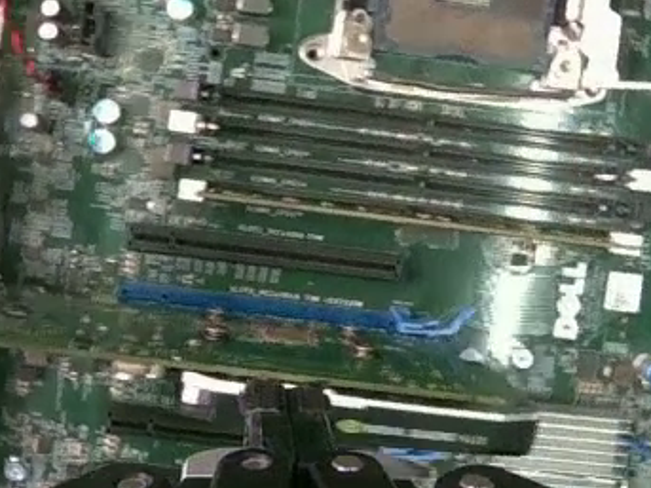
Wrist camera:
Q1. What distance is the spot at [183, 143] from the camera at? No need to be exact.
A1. 24 cm.

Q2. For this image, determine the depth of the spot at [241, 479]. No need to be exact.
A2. 10 cm.

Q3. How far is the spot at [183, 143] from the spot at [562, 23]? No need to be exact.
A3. 13 cm.

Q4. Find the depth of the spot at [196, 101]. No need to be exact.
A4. 23 cm.

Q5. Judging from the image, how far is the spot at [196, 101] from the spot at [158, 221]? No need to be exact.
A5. 4 cm.

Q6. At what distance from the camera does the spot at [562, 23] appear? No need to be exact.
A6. 25 cm.

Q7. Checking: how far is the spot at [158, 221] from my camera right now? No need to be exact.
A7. 24 cm.

